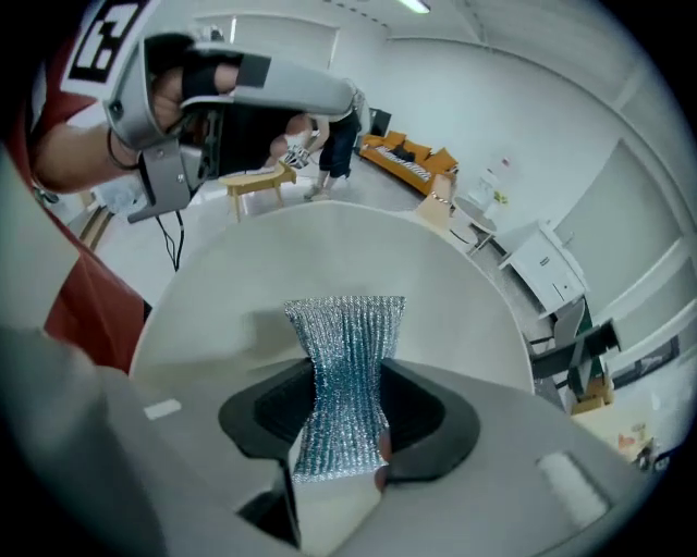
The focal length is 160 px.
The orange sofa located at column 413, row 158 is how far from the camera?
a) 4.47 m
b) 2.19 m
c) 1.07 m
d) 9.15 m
b

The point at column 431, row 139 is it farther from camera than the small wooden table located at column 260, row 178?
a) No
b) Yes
b

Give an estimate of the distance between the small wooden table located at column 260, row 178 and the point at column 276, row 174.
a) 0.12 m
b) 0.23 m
a

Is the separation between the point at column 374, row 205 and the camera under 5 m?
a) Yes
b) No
a

